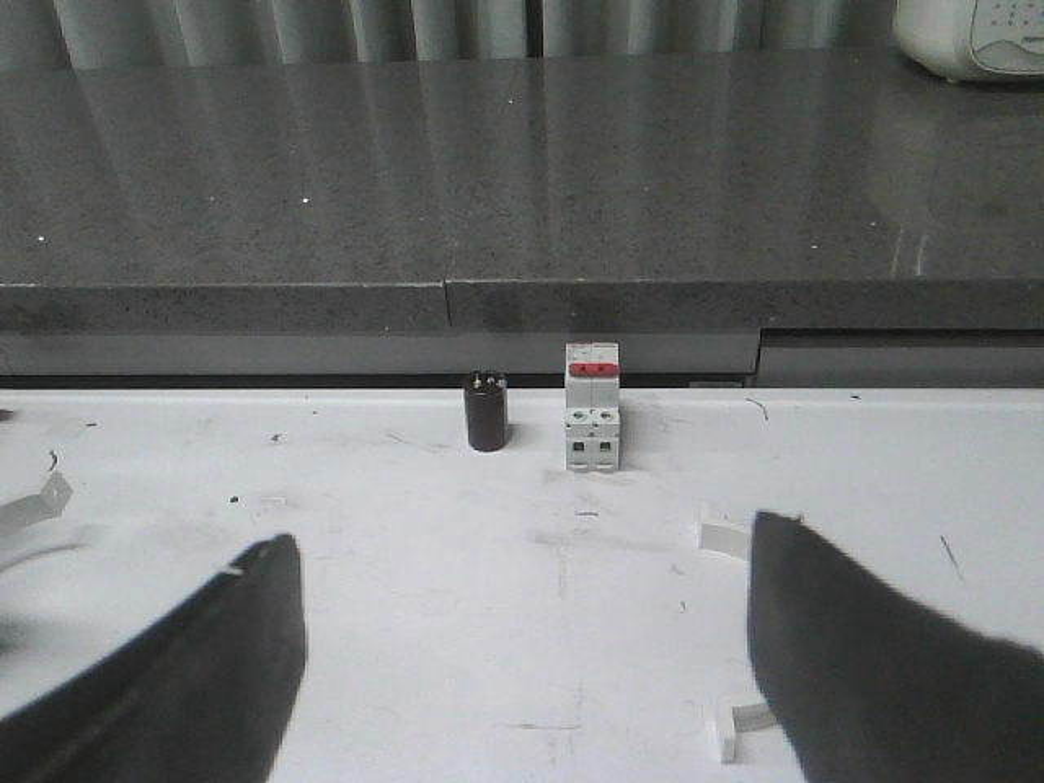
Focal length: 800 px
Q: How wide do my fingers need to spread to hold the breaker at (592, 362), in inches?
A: roughly 1.3 in
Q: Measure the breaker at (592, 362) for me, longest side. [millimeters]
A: roughly 84 mm
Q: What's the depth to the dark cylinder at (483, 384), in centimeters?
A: roughly 54.2 cm
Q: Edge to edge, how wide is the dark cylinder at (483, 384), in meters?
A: roughly 0.028 m
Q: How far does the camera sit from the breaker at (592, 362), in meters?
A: roughly 0.521 m
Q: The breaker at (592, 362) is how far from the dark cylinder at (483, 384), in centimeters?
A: roughly 7.6 cm
